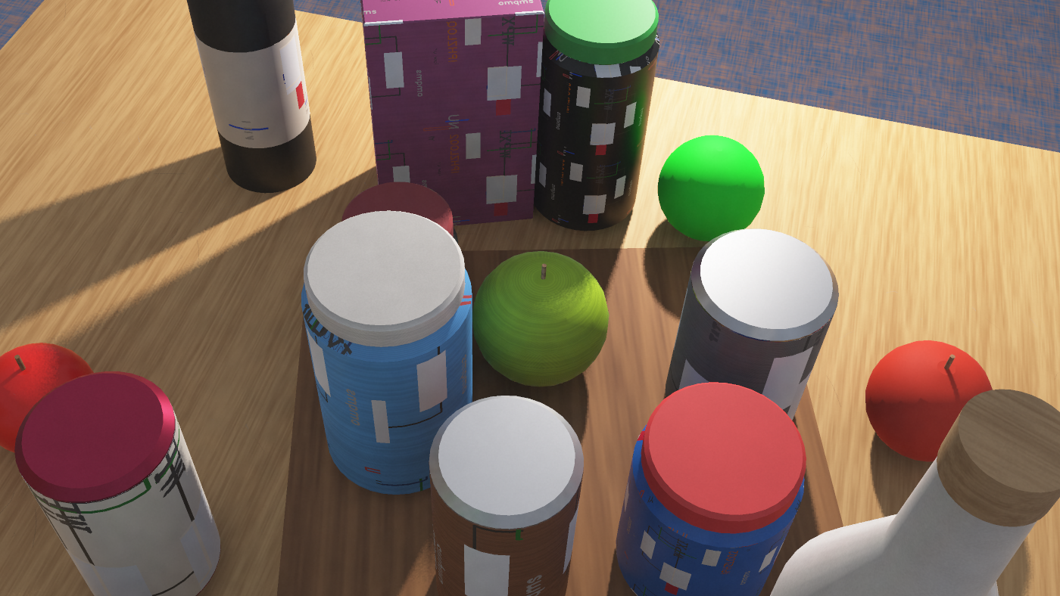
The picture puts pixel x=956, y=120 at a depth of 177.2 cm.
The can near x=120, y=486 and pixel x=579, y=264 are 27.5 cm apart.
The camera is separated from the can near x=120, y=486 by 46.5 cm.
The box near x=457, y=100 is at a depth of 64.8 cm.
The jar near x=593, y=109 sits 64.4 cm from the camera.
